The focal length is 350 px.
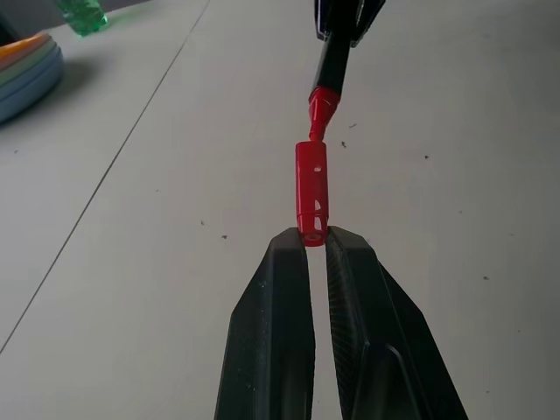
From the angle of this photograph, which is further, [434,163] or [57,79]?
[57,79]

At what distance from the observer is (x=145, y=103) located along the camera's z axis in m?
0.29

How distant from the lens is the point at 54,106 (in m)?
0.33

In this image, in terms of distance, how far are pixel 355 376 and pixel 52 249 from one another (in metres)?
0.20

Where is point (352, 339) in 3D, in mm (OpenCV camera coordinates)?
(13, 24, 64)

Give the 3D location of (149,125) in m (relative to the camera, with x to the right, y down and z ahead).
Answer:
(-0.100, -0.066, 0.263)

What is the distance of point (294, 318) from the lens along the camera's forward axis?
0.06 meters

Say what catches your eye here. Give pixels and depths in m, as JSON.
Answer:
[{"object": "small red cap", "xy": [311, 185], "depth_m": 0.102}]

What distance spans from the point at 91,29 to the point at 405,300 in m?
0.59

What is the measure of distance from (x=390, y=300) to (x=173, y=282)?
0.393ft

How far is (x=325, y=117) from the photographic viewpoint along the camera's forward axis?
113mm

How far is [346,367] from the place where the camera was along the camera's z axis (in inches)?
2.63

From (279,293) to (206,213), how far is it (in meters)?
0.13

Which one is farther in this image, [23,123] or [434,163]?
[23,123]

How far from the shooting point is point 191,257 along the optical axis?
168 millimetres

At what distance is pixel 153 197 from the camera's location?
8.14 inches

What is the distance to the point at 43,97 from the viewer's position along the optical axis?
34.7 cm
